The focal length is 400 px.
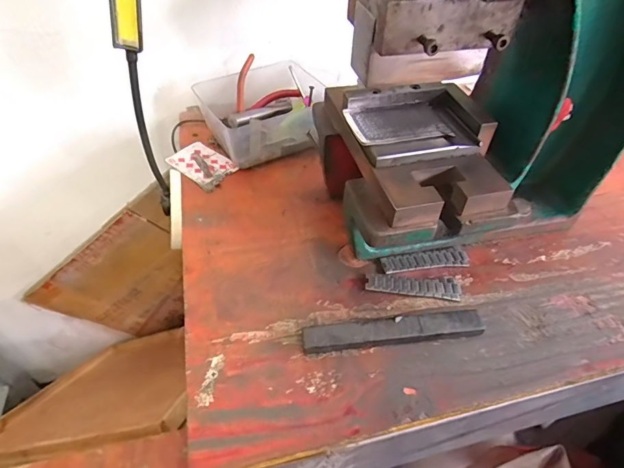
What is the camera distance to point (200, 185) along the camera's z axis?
47.5 cm

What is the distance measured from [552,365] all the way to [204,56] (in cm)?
55.4

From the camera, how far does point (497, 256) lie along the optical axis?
405 millimetres

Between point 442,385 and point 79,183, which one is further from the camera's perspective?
point 79,183

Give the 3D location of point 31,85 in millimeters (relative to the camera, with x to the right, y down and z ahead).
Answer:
(-398, -210, 562)

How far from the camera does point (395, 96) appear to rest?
0.372 metres

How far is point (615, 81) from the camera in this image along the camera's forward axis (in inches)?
15.75

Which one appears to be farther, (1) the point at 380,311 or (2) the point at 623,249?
(2) the point at 623,249

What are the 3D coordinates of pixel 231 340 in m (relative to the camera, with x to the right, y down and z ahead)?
(-0.068, 0.089, 0.333)

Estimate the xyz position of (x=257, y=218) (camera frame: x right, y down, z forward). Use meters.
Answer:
(-0.060, -0.017, 0.438)

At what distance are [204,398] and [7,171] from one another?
580 millimetres

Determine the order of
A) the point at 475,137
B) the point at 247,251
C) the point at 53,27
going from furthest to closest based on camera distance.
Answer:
the point at 53,27 > the point at 247,251 > the point at 475,137

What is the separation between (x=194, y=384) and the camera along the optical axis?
0.308 meters

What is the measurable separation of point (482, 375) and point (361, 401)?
100 millimetres

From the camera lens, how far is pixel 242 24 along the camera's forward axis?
1.814 feet

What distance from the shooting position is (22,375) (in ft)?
3.219

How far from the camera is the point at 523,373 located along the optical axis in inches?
12.42

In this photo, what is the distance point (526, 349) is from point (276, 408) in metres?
0.211

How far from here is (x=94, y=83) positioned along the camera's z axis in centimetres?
55.4

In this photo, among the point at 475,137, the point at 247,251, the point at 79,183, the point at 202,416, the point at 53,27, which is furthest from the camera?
the point at 79,183

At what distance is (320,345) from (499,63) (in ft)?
0.998

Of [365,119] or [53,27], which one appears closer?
[365,119]

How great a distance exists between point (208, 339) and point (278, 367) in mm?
65
